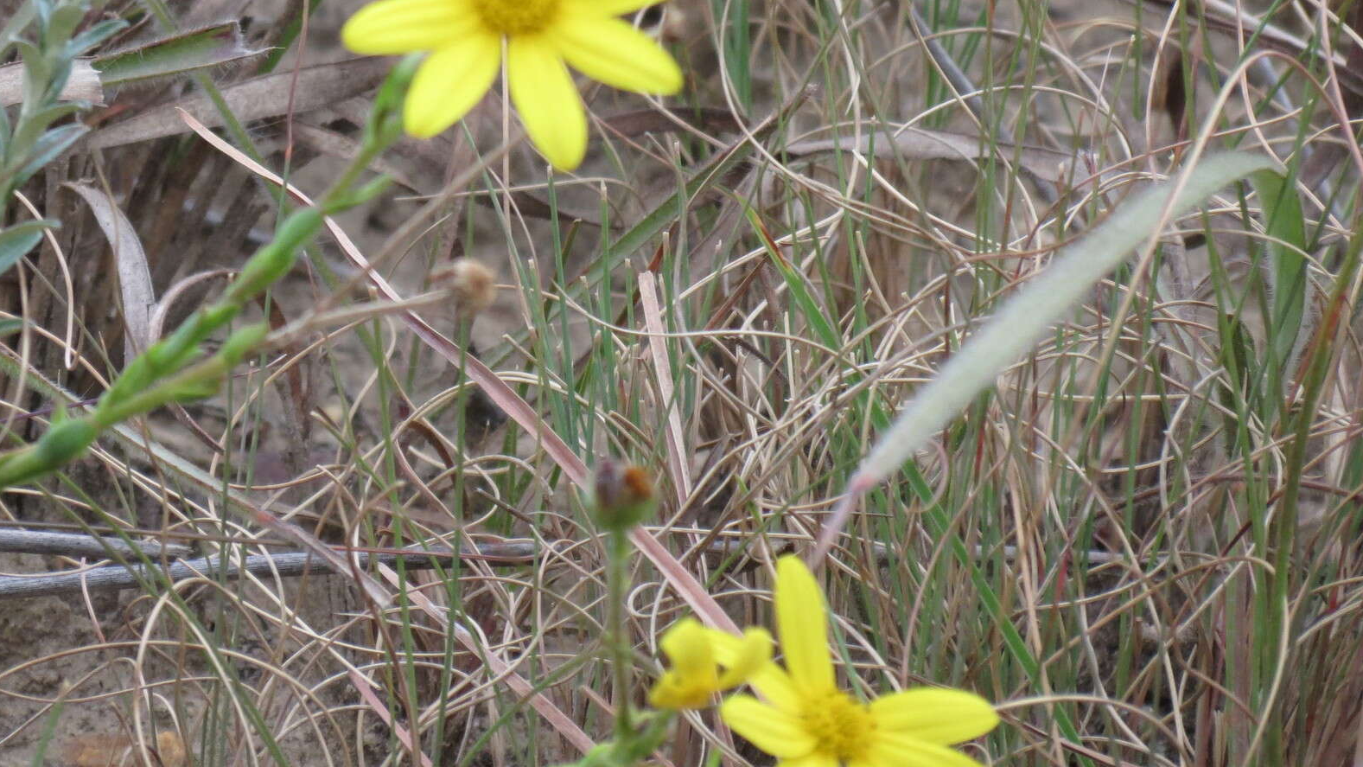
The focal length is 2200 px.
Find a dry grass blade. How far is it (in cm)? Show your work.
Location: (1038, 317)
Edges: (818, 548), (1264, 155)
Span in pixels = √((1264 − 818)² + (548 − 155)²) = 594 px
Real span ≈ 4.9 cm
Distance = focal length × real span / span in pixels = 2200 × 4.9 / 594 = 18.1 cm
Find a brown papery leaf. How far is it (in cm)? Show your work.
Location: (124, 266)
Edges: (84, 182), (149, 344)
Span in pixels = √((149 − 84)² + (344 − 182)²) = 175 px
Real span ≈ 2.0 cm
Distance = focal length × real span / span in pixels = 2200 × 2.0 / 175 = 25.1 cm
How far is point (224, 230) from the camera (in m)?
0.291
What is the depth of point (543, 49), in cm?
18.4
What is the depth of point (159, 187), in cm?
28.6
